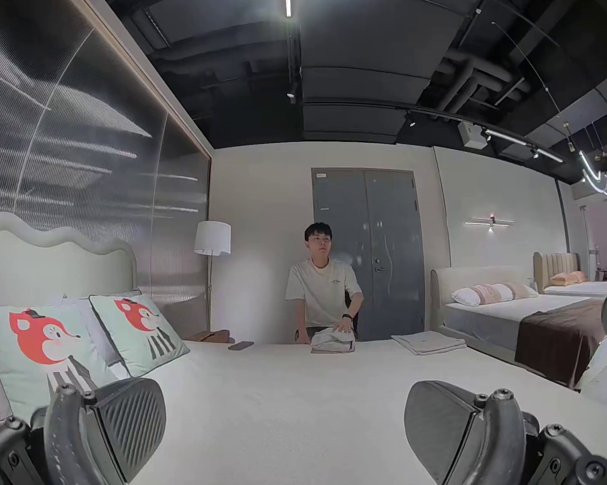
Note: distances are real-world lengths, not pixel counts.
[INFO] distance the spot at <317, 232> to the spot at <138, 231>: 1.35 m
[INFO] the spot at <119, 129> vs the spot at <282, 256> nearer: the spot at <119, 129>
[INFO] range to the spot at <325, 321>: 1.54 m
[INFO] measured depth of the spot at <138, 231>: 1.51 m
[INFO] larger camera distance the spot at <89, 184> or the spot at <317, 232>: the spot at <317, 232>
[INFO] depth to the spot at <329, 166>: 3.07 m
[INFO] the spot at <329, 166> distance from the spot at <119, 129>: 2.45 m
